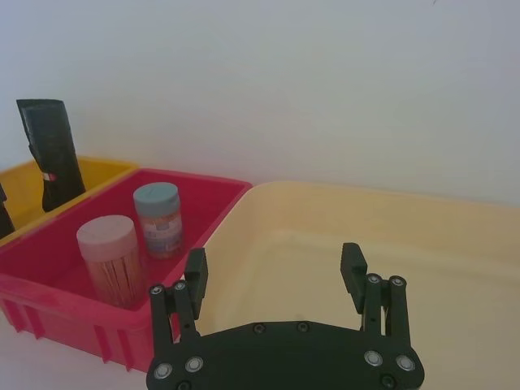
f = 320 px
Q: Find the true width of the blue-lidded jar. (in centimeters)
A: 4.3 centimeters
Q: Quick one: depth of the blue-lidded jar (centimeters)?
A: 34.6 centimeters
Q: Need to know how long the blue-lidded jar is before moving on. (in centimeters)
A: 8.9 centimeters
